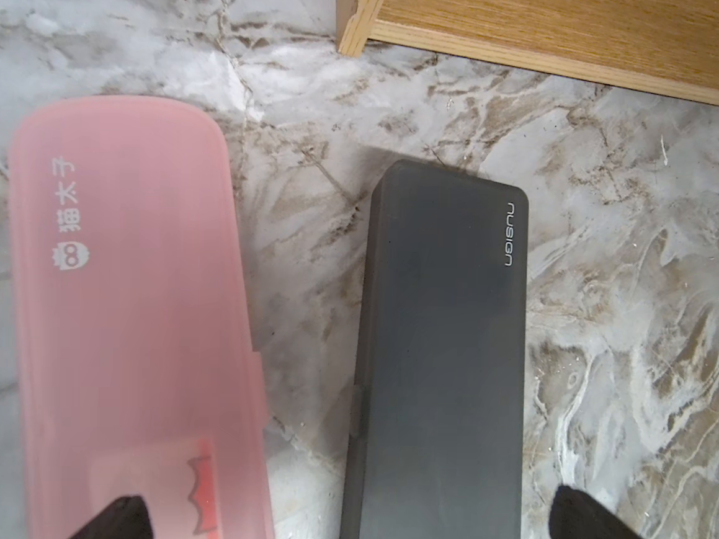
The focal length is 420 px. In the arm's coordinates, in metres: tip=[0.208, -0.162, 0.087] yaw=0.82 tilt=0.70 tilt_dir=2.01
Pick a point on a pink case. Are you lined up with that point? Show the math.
Pink case: at (141, 375)
Where the gripper would land if lowered vertically: (292, 445)
Gap right in the picture ≈ -0.055 m
Gap up in the picture ≈ 0.028 m
Picture right, in the arm's axes = (cos(yaw), sin(yaw)) = (cos(0.82), sin(0.82)) = (0.682, 0.731)
Picture up, in the arm's axes = (-sin(yaw), cos(yaw)) = (-0.731, 0.682)
Move = gap right × picture right + gap up × picture up = -0.055 × (0.682, 0.731) + 0.028 × (-0.731, 0.682) = (-0.058, -0.021) m
Goal = tip + move = (0.208, -0.162) + (-0.058, -0.021) = (0.150, -0.183) m
Distance to move = √((-0.058)² + (-0.021)²) = 0.062 m
Lined up (within 0.02 m)? 0.062 ≥ 0.02, so no
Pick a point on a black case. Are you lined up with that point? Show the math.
Black case: at (434, 463)
Where the gripper would land if lowered vertically: (292, 445)
Gap right in the picture ≈ 0.049 m
Gap up in the picture ≈ -0.005 m
Picture right, in the arm's axes = (cos(yaw), sin(yaw)) = (cos(0.82), sin(0.82)) = (0.682, 0.731)
Picture up, in the arm's axes = (-sin(yaw), cos(yaw)) = (-0.731, 0.682)
Move = gap right × picture right + gap up × picture up = 0.049 × (0.682, 0.731) + (-0.005) × (-0.731, 0.682) = (0.037, 0.032) m
Goal = tip + move = (0.208, -0.162) + (0.037, 0.032) = (0.245, -0.130) m
Distance to move = √(0.037² + 0.032²) = 0.049 m
Lined up (within 0.02 m)? 0.049 ≥ 0.02, so no
